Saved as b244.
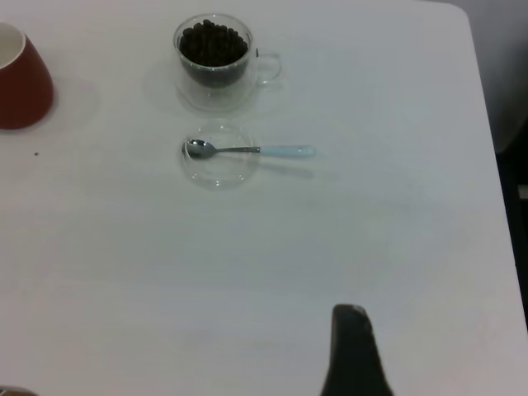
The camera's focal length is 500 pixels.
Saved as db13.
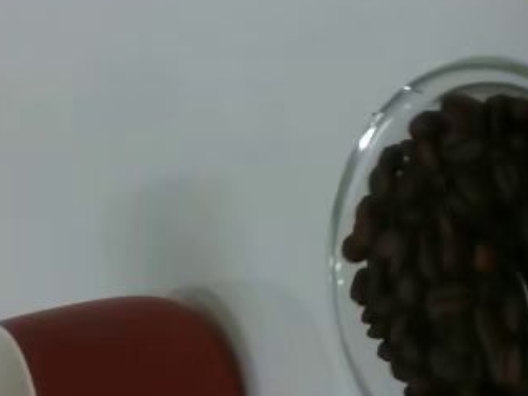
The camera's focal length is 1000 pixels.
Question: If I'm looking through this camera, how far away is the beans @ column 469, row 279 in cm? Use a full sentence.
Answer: From the lens, the beans @ column 469, row 279 are about 20.7 cm away.

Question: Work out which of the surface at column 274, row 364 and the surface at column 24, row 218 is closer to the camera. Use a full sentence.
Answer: Between the surface at column 274, row 364 and the surface at column 24, row 218, the one that comes first in depth is the surface at column 274, row 364.

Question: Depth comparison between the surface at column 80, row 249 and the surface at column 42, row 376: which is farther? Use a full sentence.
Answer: Of the surface at column 80, row 249 and the surface at column 42, row 376, the one farther from the camera is the surface at column 80, row 249.

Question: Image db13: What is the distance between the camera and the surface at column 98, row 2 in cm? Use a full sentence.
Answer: The distance between the lens and the surface at column 98, row 2 is 48.1 cm.

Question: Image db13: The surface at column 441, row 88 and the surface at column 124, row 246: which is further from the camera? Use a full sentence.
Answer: Of the surface at column 441, row 88 and the surface at column 124, row 246, the more distant from the viewpoint is the surface at column 124, row 246.

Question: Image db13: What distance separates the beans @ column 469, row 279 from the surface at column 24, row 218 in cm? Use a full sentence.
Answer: Measured in 3D, the distance from the beans @ column 469, row 279 to the surface at column 24, row 218 is 39.5 cm.

